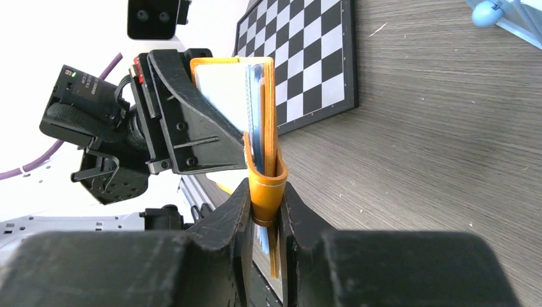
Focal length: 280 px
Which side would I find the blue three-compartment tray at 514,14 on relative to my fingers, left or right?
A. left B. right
B
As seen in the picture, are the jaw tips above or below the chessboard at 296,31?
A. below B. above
A
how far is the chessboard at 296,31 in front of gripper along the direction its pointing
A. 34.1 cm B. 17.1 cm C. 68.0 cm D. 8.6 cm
A
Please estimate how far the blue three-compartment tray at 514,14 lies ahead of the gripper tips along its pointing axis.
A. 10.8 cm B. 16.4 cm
A
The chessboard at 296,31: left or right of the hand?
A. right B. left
A
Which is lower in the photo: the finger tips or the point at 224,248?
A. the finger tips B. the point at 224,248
B
